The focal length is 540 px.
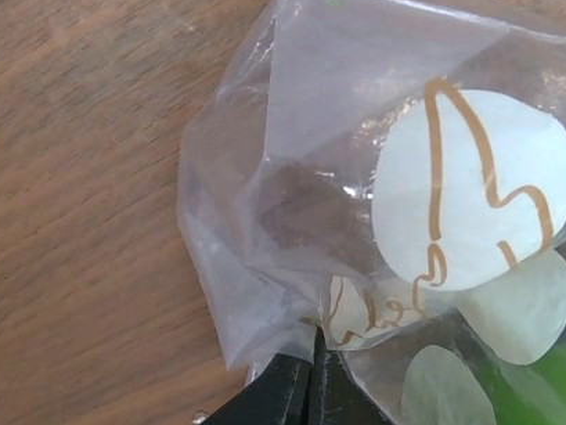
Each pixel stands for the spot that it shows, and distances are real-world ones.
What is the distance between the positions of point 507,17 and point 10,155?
0.376ft

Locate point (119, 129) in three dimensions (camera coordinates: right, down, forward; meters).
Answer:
(-0.036, -0.018, 0.128)

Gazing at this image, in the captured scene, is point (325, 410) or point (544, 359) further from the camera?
point (544, 359)

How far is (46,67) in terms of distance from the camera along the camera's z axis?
0.123 meters

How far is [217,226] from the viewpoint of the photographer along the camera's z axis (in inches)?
5.18

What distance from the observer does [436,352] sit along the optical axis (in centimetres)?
12.4

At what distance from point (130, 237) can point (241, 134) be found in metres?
0.040

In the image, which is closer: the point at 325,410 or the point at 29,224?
the point at 325,410

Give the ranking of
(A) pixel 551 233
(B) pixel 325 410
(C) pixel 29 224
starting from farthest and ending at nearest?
1. (C) pixel 29 224
2. (A) pixel 551 233
3. (B) pixel 325 410

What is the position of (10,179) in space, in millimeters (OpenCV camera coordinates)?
(-63, -7, 134)

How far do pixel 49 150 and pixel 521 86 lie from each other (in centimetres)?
10.7

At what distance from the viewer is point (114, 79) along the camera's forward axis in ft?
0.404

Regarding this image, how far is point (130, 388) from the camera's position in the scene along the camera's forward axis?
6.28 inches

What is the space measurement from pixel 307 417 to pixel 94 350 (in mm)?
87

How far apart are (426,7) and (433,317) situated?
0.067 meters

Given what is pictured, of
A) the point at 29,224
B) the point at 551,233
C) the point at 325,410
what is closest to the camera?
the point at 325,410

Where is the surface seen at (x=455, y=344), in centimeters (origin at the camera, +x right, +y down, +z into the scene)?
(4.1, 3.1, 12.2)

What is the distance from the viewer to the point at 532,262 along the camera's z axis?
0.113 meters

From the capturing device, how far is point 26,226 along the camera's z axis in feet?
0.455

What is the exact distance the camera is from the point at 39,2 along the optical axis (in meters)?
0.118

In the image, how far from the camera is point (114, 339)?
15.2 cm

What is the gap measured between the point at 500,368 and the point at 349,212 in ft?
0.169

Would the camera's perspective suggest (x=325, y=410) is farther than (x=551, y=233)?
No
